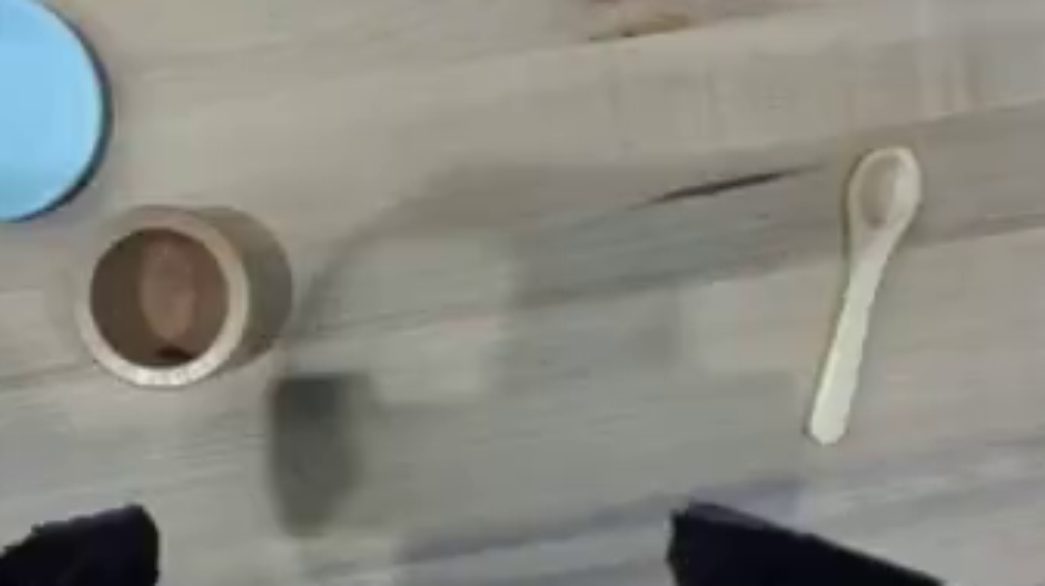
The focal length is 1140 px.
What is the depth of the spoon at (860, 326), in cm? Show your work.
Real size ≈ 10.7 cm
Edges: (843, 436), (890, 148)
Apparent size = √((890 − 843)² + (436 − 148)²) = 292 px
Distance = focal length × real size ÷ apparent size = 1140 × 10.7 ÷ 292 = 41.8 cm
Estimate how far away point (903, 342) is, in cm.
42.9
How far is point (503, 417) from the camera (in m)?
0.426
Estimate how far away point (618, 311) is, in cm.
42.3
